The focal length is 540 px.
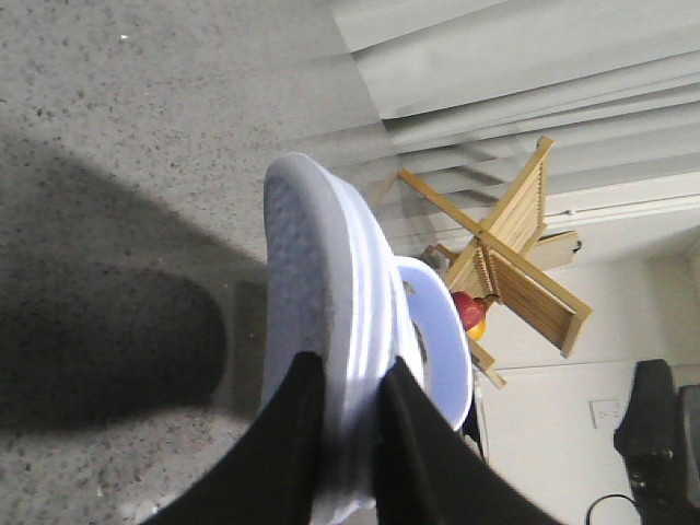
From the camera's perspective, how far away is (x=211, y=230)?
313 mm

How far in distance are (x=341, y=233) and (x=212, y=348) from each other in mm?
205

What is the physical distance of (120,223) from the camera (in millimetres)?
239

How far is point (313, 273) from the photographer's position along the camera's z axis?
122mm

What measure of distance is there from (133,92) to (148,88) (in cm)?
1.3

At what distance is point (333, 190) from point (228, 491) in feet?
0.25

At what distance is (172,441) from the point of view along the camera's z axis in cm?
25.4

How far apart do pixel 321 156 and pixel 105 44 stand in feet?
1.01

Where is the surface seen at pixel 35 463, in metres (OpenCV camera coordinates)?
(-0.105, 0.074, 0.182)

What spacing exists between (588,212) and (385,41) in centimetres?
91.6

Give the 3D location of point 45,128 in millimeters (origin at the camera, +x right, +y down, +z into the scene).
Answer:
(-116, -43, 206)

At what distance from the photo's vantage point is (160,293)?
0.26 meters

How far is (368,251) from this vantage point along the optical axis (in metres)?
0.12

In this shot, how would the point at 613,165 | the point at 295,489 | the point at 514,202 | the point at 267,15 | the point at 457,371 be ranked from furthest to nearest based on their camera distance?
1. the point at 613,165
2. the point at 514,202
3. the point at 267,15
4. the point at 457,371
5. the point at 295,489

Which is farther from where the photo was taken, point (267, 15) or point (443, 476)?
point (267, 15)

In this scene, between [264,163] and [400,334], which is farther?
[264,163]

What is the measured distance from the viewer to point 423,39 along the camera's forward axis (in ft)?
2.54

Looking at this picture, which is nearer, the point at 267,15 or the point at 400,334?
the point at 400,334

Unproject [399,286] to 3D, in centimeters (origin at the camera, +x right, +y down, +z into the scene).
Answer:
(1.2, 1.1, 12.7)

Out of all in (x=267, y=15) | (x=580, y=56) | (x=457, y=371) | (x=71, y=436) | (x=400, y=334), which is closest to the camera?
(x=400, y=334)

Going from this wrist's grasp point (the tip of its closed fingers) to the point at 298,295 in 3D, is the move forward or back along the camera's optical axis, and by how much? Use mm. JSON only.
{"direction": "forward", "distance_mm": 19}

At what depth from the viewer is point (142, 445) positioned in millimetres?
234

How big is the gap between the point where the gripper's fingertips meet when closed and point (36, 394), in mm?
129

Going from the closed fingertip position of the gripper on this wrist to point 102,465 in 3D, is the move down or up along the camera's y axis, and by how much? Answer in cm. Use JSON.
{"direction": "down", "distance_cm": 5.4}

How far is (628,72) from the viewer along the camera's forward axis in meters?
0.89

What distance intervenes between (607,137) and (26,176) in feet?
3.63

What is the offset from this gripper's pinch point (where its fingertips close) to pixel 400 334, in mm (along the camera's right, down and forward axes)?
(12, -12, 6)
